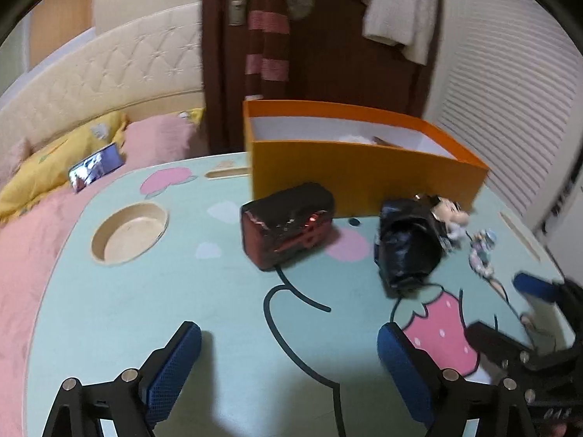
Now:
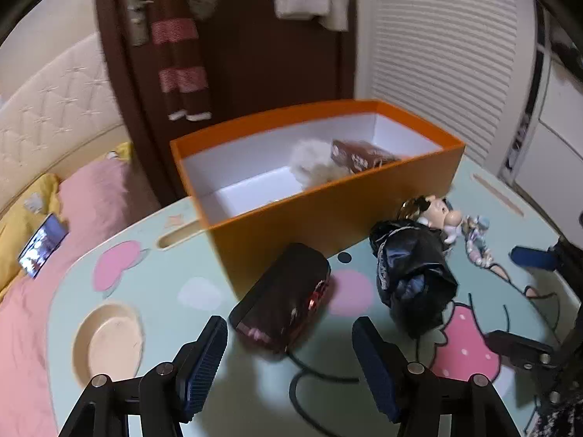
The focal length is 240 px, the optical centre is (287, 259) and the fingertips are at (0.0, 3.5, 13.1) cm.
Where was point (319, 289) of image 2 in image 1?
[320, 216]
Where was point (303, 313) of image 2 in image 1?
[299, 225]
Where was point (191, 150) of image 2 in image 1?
[259, 112]
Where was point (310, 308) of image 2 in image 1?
[307, 228]
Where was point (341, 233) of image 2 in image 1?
[356, 198]
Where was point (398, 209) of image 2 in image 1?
[411, 197]
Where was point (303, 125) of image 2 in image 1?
[357, 122]
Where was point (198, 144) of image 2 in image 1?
[267, 110]
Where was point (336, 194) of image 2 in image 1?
[358, 153]
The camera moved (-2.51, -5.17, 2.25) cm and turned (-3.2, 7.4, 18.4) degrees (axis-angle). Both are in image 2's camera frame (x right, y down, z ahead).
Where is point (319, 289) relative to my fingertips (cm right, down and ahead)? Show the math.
Match in image 1: (320, 216)
Lens distortion: small
Corrected for the turn = (320, 216) rotated by (3.2, -7.4, -18.4) degrees = (272, 199)
Disparity in y = 199 - 289 = -90 px
Pixels from centre = 199 - 259 = -60 px
Depth = (focal length × move down - pixels from centre × move ahead) / disparity = (240 × (-5.17) - (-60) × 2.25) / (-90) = (-1240.8 - (-135)) / (-90) = -1105.8 / (-90) = 12.3 cm
Right of the camera = (x - centre x) × depth / focal length = (319 - 287) × 12.3 / 240 = 1.6 cm
Down from the camera = (y - centre y) × depth / focal length = (289 - 259) × 12.3 / 240 = 1.5 cm
Offset = (right, down, depth) - fingertips = (1.6, 1.5, 12.3) - (0.0, 3.5, 13.1) = (1.6, -2.0, -0.8) cm
Between the fingers? no
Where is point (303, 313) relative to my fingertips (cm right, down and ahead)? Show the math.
Match in image 1: (299, 225)
Lens distortion: small
Corrected for the turn = (299, 225) rotated by (3.2, -7.4, -18.4) degrees = (255, 214)
Disparity in y = 214 - 313 = -99 px
Pixels from centre = 214 - 259 = -45 px
Depth = (focal length × move down - pixels from centre × move ahead) / disparity = (240 × (-5.17) - (-45) × 2.25) / (-99) = (-1240.8 - (-101.25)) / (-99) = -1139.55 / (-99) = 11.5 cm
Right of the camera = (x - centre x) × depth / focal length = (303 - 287) × 11.5 / 240 = 0.8 cm
Down from the camera = (y - centre y) × depth / focal length = (313 - 259) × 11.5 / 240 = 2.6 cm
Offset = (right, down, depth) - fingertips = (0.8, 2.6, 11.5) - (0.0, 3.5, 13.1) = (0.8, -0.9, -1.6) cm
Between the fingers? maybe
